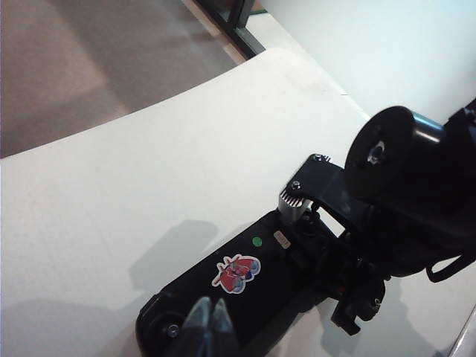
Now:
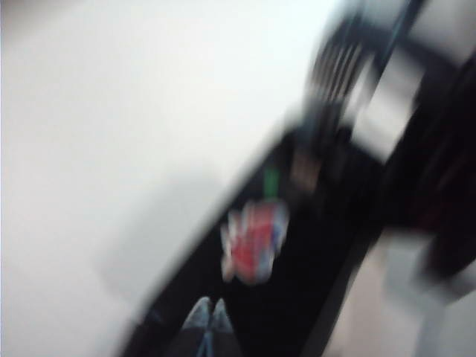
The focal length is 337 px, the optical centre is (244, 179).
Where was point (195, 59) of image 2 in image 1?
[236, 155]
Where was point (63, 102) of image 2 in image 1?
[153, 166]
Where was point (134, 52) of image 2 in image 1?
[200, 144]
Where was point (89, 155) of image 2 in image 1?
[158, 200]
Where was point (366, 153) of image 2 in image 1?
[321, 242]
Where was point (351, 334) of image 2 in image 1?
out of view
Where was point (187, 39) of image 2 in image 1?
[234, 141]
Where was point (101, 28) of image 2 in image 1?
[186, 126]
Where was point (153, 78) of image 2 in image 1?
[207, 162]
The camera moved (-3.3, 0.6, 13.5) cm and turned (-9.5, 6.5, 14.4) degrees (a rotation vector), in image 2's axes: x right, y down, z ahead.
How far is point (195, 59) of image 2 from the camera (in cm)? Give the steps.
In image 1: (236, 155)
Lens distortion: small
Without the rotation = (236, 155) rotated by (9.5, -6.5, -14.4) degrees = (184, 105)
Shift in y = 105 - 59 = 46 px
Pixels from centre = 105 - 179 = -74 px
Depth = (focal length * move down - pixels from centre * move ahead) / shift = (337 * 0.6 - (-74) * 13.5) / 46 = (202.2 - (-999)) / 46 = 1201.2 / 46 = 26.1 cm
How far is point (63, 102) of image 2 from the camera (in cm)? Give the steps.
In image 1: (153, 166)
Lens distortion: small
Without the rotation = (153, 166) rotated by (9.5, -6.5, -14.4) degrees = (101, 138)
Shift in x = 101 - 63 = 38 px
Pixels from centre = 101 - 244 = -143 px
Depth = (focal length * move right - pixels from centre * move ahead) / shift = (337 * (-3.3) - (-143) * 13.5) / 38 = (-1112.1 - (-1930.5)) / 38 = 818.4 / 38 = 21.5 cm
